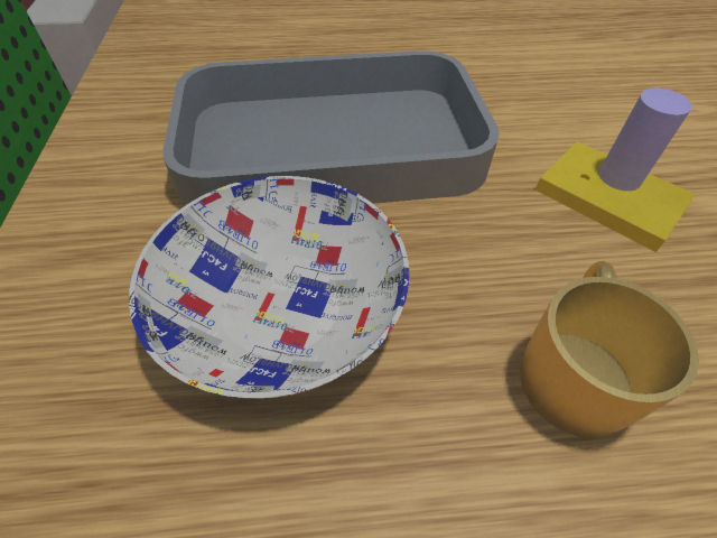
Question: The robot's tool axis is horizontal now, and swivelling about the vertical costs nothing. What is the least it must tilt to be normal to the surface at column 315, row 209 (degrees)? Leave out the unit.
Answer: 46

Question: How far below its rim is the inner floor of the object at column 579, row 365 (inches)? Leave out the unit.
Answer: 2.1

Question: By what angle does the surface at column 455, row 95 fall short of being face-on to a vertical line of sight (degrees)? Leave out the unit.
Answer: 90

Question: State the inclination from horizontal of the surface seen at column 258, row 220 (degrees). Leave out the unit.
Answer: 39

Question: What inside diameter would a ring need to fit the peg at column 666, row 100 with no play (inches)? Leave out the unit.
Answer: 1.3

